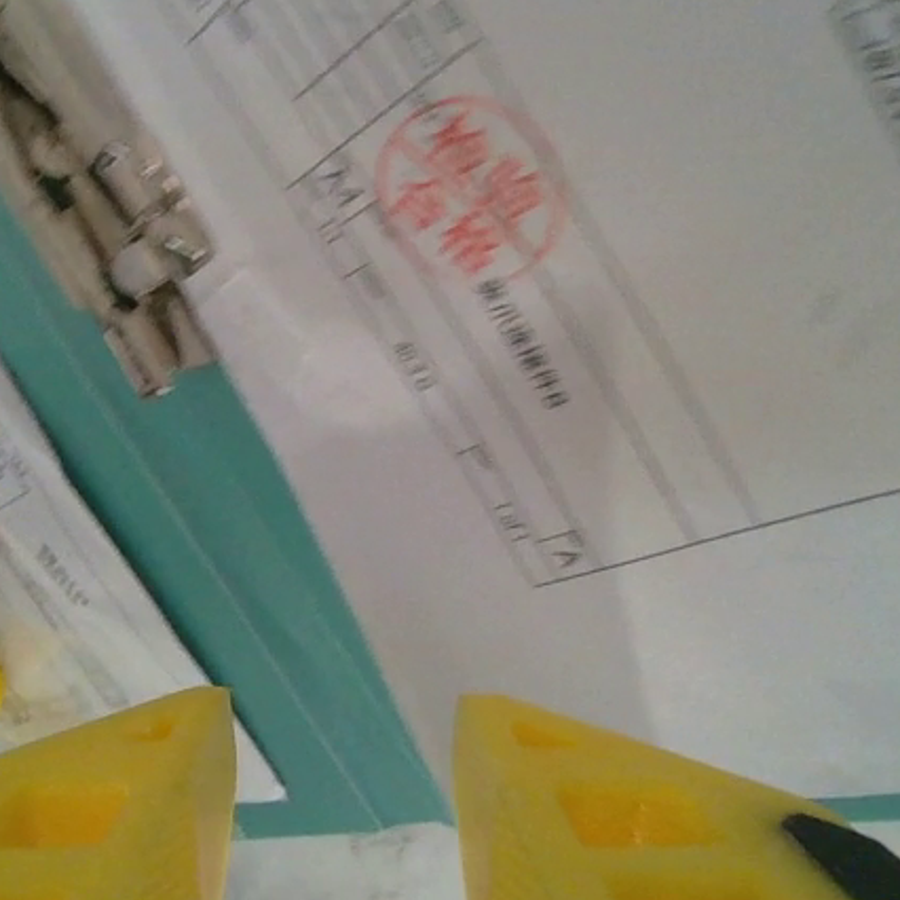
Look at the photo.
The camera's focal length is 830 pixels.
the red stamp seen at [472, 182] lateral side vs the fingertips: right
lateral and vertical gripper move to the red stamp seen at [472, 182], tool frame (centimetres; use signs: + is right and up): [2, 5]
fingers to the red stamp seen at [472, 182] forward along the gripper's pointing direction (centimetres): 4
